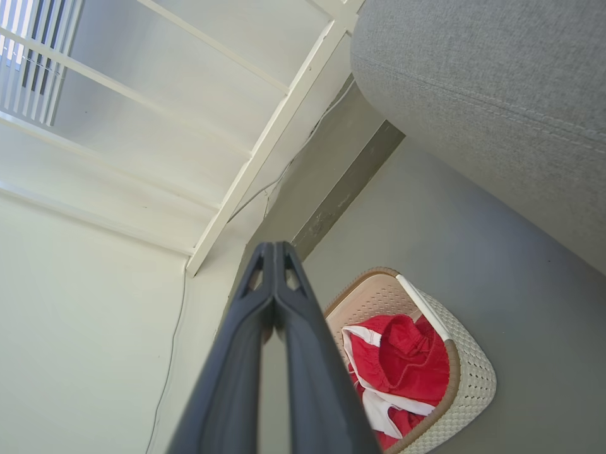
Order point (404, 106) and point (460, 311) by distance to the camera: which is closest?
point (404, 106)

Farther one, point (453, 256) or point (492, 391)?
point (453, 256)

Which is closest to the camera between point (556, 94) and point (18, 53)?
point (556, 94)

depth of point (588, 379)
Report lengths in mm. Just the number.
369

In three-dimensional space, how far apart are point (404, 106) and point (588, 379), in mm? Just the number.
367

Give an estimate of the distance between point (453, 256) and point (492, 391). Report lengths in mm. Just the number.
211

